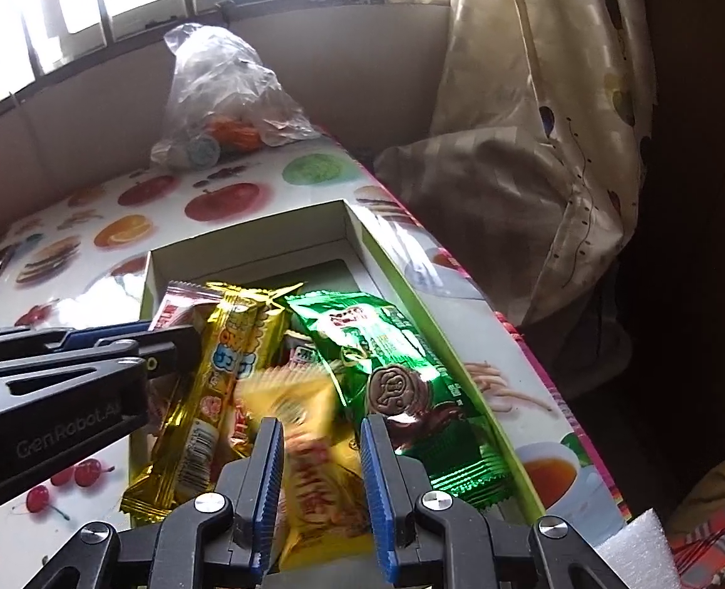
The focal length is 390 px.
**Question:** Locate the box and estimate the distance from the camera (centimetres). If it isn't there, say "N/A".
**Answer:** (253,228), 26.3 cm

**Question:** Would the gold wafer bar at (209,397) be more than 6 cm from the camera in this shot? Yes or no? If it isn't there, say "N/A".
**Answer:** yes

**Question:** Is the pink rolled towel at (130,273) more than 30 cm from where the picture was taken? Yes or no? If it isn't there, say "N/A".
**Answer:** N/A

